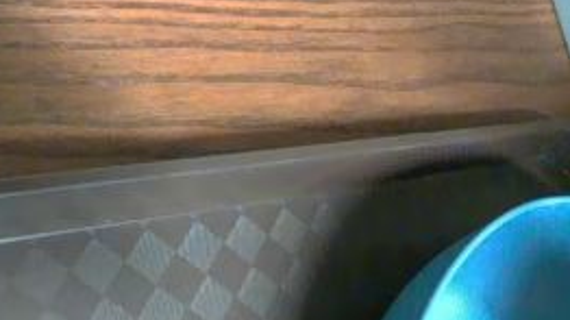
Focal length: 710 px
Input: Find the depth of the spot at (320, 94). Roughly is fine.
Output: 27 cm
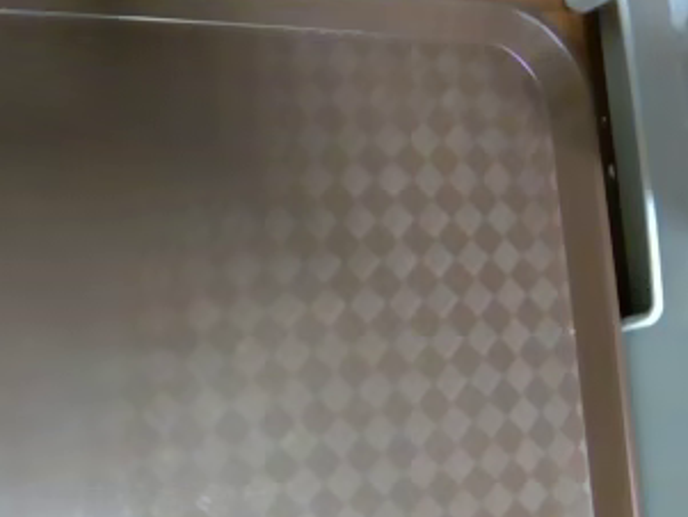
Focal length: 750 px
Input: Find the depth of the spot at (67, 220). Roughly is fine.
Output: 27 cm
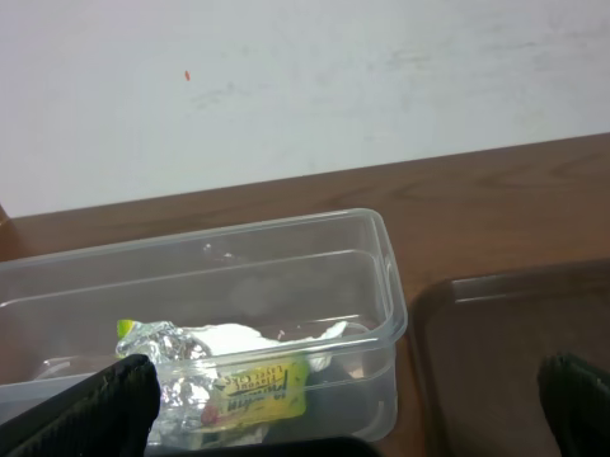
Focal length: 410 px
Input: Find the depth of the spot at (409, 192). Roughly is fine.
Output: 51 cm
